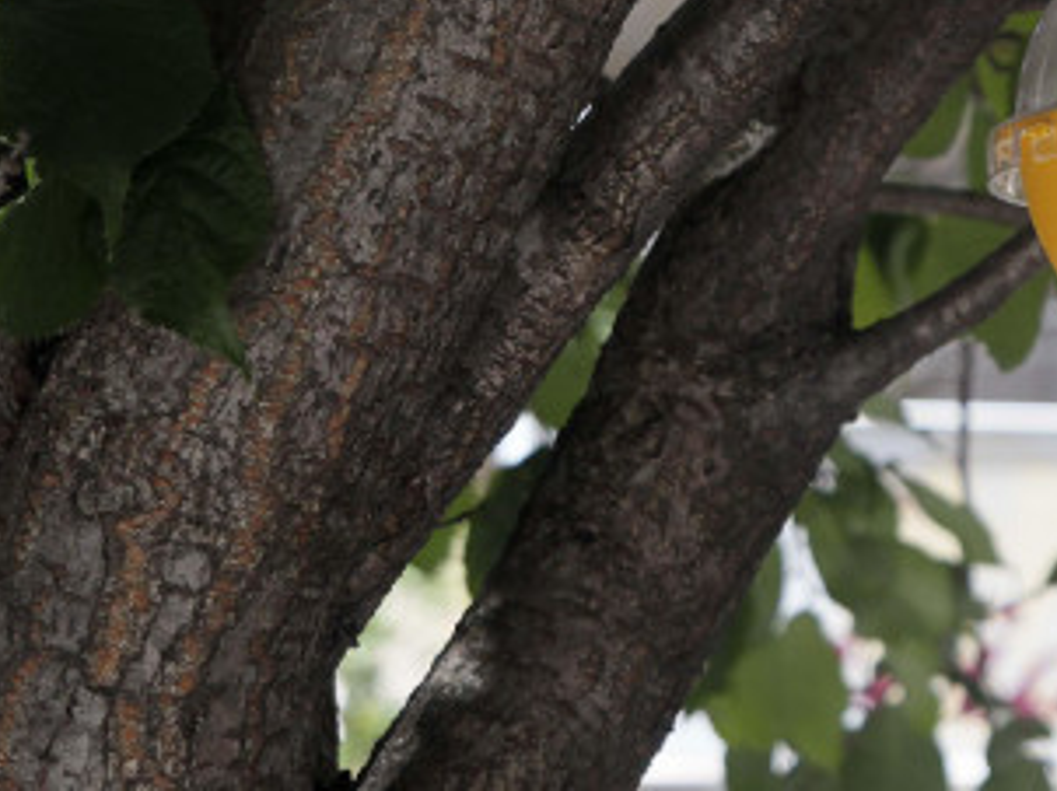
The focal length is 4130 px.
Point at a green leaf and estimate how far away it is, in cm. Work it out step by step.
Location: (197, 225)
Opposite edges: (176, 330), (225, 85)
Size in the image = √((225 − 176)² + (330 − 85)²) = 250 px
Real size ≈ 7.3 cm
Depth = focal length × real size ÷ size in the image = 4130 × 7.3 ÷ 250 = 120.6 cm
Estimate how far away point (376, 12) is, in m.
1.242
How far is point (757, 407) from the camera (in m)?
1.445
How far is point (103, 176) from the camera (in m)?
1.173
